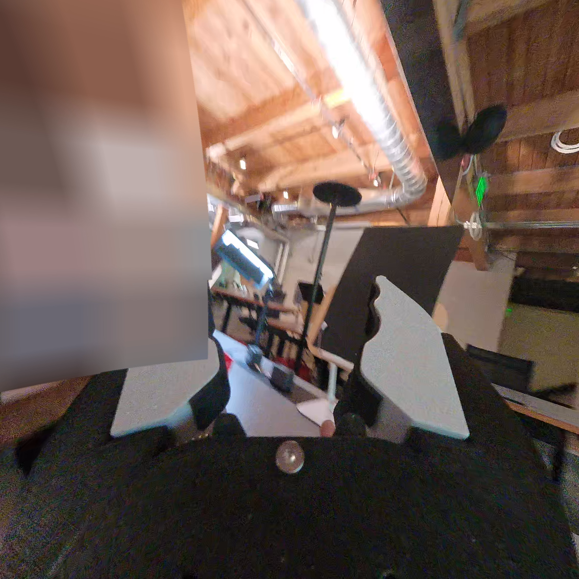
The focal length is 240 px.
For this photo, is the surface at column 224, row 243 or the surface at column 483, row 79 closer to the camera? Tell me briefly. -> It looks like the surface at column 224, row 243 is nearer.
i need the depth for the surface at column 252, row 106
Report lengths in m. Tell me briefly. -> About 3.4 m from the camera.
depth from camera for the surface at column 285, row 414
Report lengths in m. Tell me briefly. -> I'd estimate 0.6 m.
